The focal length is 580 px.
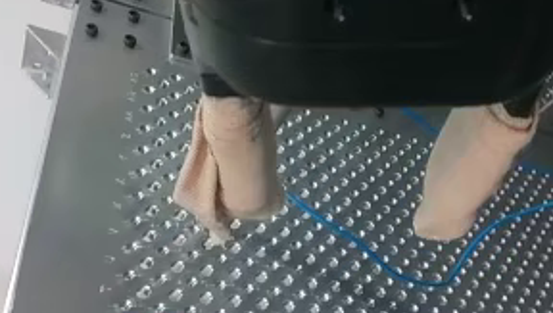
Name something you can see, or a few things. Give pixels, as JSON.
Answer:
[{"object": "thin blue cable", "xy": [427, 283]}]

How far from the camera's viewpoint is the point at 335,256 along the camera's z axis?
454 millimetres

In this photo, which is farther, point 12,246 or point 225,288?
point 225,288

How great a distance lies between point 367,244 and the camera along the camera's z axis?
474 mm

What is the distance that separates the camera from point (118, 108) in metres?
0.45

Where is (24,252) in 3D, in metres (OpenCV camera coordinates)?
(-0.150, 0.058, 0.363)

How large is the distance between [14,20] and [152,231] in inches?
8.61

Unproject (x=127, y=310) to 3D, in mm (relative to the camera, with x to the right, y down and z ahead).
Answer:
(-91, 95, 368)

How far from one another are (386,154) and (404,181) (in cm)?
3.1

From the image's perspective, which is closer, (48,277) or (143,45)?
(48,277)

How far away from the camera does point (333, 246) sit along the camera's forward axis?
458mm

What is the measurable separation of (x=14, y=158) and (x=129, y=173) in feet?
0.24

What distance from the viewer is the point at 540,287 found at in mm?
532

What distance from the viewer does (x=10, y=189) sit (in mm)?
385

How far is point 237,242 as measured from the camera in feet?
1.40

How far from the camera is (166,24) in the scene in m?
0.52

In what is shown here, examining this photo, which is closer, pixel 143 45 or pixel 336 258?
pixel 336 258

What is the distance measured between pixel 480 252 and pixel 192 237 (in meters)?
0.27
